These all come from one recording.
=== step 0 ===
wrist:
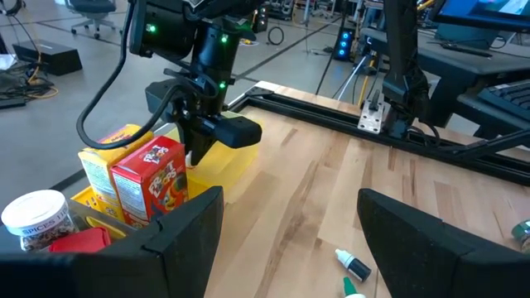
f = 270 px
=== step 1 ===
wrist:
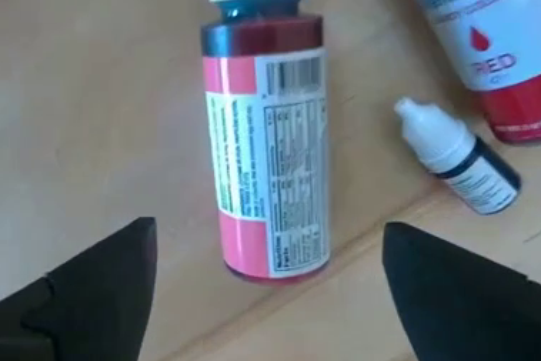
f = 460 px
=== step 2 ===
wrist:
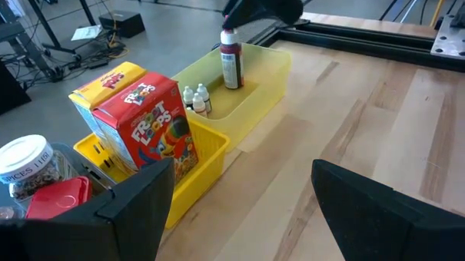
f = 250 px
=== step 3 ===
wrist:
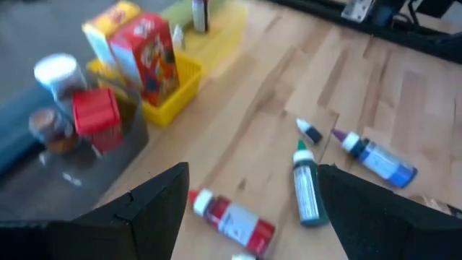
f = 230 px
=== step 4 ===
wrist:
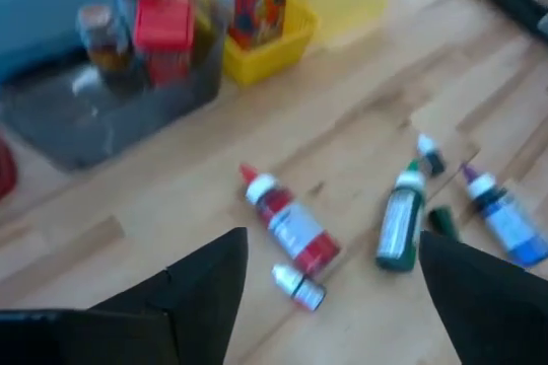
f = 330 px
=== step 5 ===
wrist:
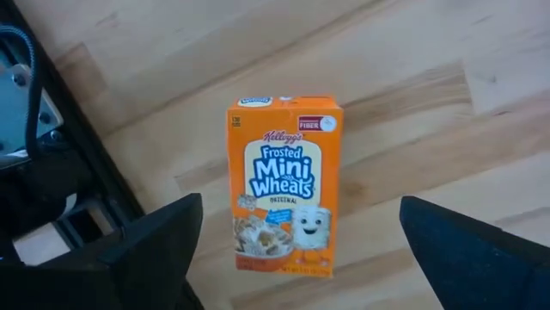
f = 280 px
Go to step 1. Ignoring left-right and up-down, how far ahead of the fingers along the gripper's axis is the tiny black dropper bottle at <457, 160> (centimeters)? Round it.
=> 4
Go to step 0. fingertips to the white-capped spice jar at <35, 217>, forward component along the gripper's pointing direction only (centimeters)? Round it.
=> 10
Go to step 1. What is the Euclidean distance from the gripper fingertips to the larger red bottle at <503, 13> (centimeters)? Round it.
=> 8
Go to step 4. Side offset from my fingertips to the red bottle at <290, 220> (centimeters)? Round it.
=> 2 left
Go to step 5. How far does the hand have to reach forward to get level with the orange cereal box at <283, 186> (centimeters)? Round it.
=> 7
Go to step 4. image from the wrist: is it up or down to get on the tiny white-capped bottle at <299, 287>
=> down
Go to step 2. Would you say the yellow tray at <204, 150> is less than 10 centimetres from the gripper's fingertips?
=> No.
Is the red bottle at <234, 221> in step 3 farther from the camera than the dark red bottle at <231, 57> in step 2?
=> No.
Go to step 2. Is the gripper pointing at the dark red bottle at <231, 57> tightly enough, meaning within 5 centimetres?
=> Yes.
